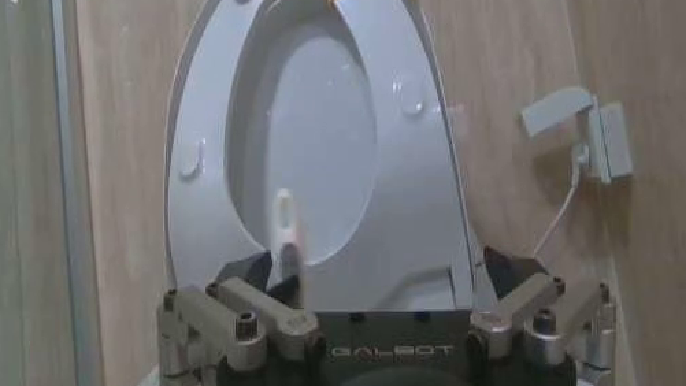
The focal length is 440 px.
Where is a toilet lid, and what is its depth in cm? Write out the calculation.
Pixel: (308, 100)
Endpoints: (169, 124), (434, 74)
Span in pixels = sqrt((434 - 169)^2 + (124 - 74)^2) = 270 px
Physical span: about 36.6 cm
Depth = focal length * physical span / span in pixels = 440 * 36.6 / 270 = 59.6 cm
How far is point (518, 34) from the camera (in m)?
0.84
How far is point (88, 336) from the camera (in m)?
0.89
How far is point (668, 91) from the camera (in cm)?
55.8
